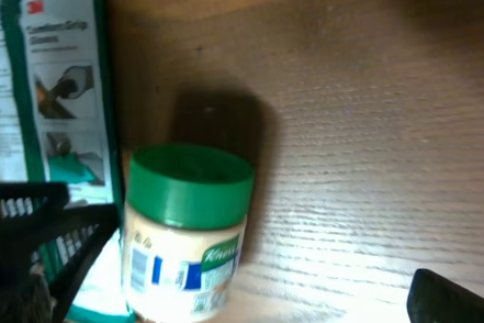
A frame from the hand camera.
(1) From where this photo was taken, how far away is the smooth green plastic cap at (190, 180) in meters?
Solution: 0.162 meters
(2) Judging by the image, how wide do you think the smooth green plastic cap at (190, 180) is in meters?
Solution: 0.060 meters
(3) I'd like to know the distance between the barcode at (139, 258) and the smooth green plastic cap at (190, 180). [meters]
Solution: 0.048 meters
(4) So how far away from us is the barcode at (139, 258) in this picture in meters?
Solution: 0.175 meters
